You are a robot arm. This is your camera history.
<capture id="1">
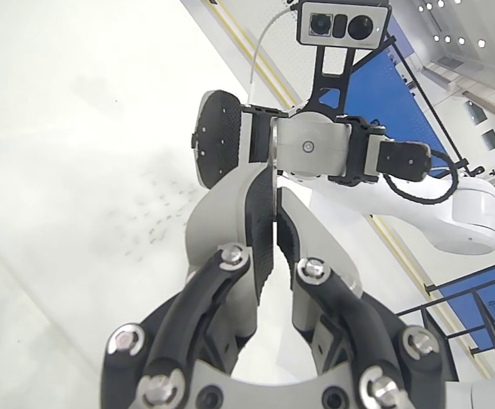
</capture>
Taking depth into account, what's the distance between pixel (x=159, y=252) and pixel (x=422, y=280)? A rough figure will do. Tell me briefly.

The estimated distance from pixel (x=422, y=280) to pixel (x=159, y=252) is 478 centimeters.

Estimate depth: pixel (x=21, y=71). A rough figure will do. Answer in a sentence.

In this image, the depth of pixel (x=21, y=71) is roughly 28 centimeters.

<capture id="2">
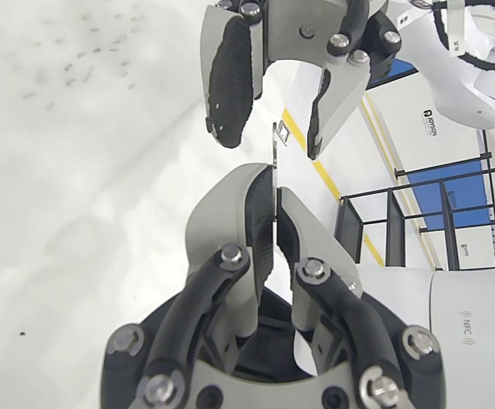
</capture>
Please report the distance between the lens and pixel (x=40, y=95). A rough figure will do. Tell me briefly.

Pixel (x=40, y=95) appears at a camera distance of 20 centimeters.

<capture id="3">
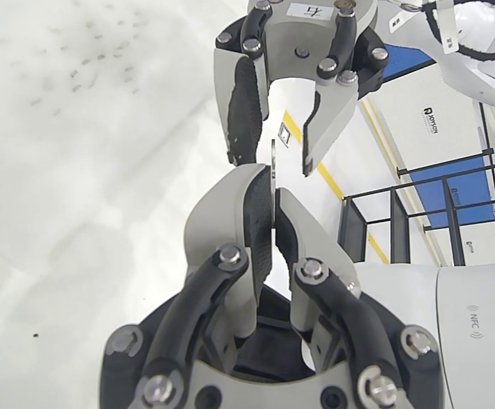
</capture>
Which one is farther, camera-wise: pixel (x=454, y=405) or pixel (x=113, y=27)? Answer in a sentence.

Comparing pixel (x=113, y=27) and pixel (x=454, y=405), the more distant object is pixel (x=454, y=405).

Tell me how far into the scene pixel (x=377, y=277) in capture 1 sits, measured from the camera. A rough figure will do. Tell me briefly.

Pixel (x=377, y=277) in capture 1 is at a depth of 300 centimeters.

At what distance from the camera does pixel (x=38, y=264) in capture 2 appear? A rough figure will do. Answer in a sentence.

Pixel (x=38, y=264) in capture 2 appears at a camera distance of 19 centimeters.

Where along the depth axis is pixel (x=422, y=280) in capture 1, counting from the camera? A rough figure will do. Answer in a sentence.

The distance between the lens and pixel (x=422, y=280) in capture 1 is 416 centimeters.

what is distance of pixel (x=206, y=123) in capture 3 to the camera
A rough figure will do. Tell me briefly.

Pixel (x=206, y=123) in capture 3 is at a depth of 33 centimeters.

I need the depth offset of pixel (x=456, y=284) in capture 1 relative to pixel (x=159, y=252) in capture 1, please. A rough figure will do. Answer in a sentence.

The front-to-back separation from pixel (x=159, y=252) in capture 1 back to pixel (x=456, y=284) in capture 1 is 357 centimeters.

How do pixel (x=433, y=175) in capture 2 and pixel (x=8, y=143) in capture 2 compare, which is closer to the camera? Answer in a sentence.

Pixel (x=433, y=175) in capture 2 and pixel (x=8, y=143) in capture 2 differ in depth, and the closer of them is pixel (x=8, y=143) in capture 2.

